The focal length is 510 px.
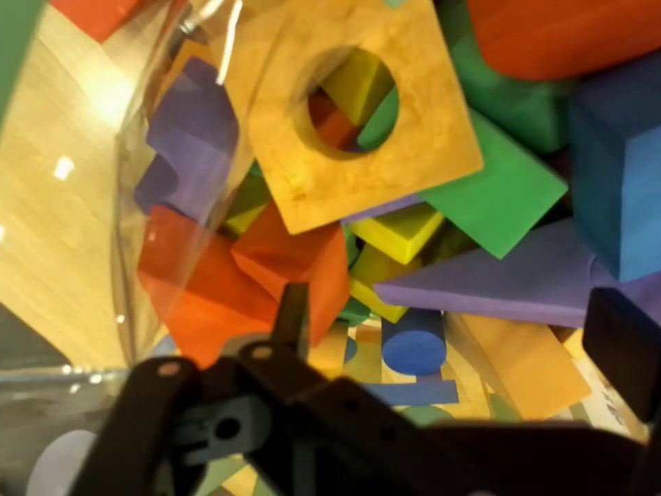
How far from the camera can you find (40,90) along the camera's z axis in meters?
0.308

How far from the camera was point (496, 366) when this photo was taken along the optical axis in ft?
0.819

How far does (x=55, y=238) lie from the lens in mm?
365

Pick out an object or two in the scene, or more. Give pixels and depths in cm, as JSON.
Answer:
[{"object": "green block", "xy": [502, 189], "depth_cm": 18.1}, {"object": "purple block", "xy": [502, 275], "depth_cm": 22.6}]

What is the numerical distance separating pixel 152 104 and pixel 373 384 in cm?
18.9

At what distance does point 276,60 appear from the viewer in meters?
0.170

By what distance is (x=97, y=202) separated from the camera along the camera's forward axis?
348mm

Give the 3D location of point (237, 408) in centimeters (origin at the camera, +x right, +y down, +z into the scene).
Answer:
(-2.0, 3.5, 11.1)

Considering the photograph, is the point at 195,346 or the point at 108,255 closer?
the point at 195,346

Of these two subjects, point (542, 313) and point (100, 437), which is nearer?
point (100, 437)

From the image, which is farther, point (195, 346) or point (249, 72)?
point (195, 346)

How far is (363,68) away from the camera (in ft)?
0.658

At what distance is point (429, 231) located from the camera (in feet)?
0.788

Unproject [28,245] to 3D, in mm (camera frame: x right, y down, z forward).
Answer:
(-211, -2, 367)

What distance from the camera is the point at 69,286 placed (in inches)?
15.25

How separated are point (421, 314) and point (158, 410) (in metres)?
0.209

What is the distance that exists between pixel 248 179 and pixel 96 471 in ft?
0.603

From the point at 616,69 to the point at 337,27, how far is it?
0.099m
